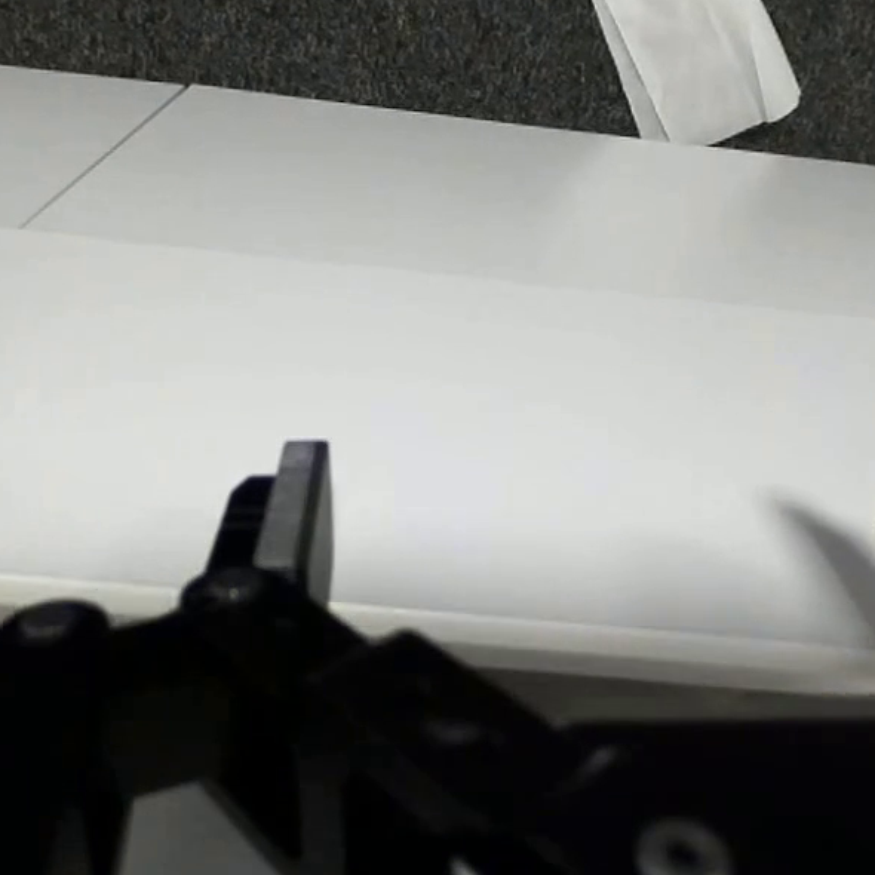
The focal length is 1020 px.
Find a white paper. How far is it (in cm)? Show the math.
Position in the image: (697, 54)
Edges: (616, 63), (761, 3)
Apparent span = √((761 − 616)² + (63 − 3)²) = 157 px
Physical span ≈ 13.5 cm
Distance = focal length × physical span / apparent span = 1020 × 13.5 / 157 = 87.7 cm
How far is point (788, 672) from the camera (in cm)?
17.1
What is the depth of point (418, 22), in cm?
92.6
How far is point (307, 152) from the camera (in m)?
0.644
